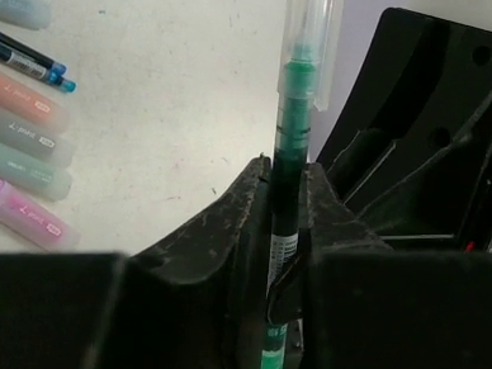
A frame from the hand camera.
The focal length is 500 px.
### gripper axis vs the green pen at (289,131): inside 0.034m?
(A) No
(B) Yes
B

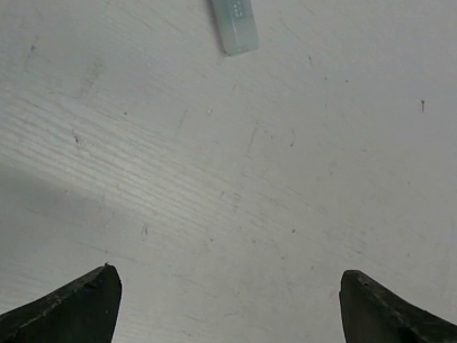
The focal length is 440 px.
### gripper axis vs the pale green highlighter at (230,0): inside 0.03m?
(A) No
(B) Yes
B

